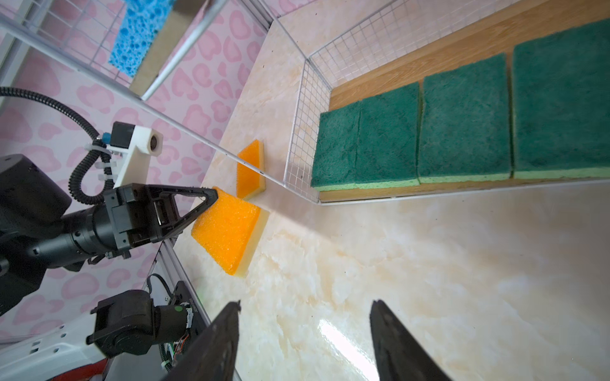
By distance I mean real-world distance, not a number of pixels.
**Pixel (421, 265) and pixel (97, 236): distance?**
36.3 cm.

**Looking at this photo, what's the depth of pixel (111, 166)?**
27.0 cm.

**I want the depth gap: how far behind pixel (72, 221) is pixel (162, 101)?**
34.7 cm.

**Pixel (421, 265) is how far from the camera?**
22.1 cm.

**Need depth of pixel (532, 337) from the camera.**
16.2 cm.

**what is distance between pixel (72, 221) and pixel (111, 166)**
7.0 cm.

